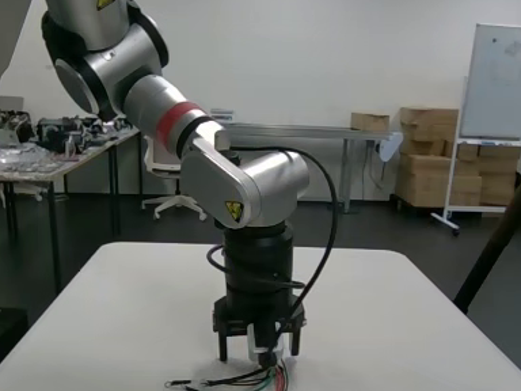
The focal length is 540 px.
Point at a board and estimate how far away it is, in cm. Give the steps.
Location: (498, 95)
Edges: (513, 139), (518, 28)
Size in the image = sqrt((518 - 513)^2 + (139 - 28)^2) = 111 px
Physical size: about 92.7 cm
Depth = focal length * physical size / size in the image = 540 * 92.7 / 111 = 451.0 cm
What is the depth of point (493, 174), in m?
5.156
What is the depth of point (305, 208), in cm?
532.4
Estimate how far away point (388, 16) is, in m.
5.087
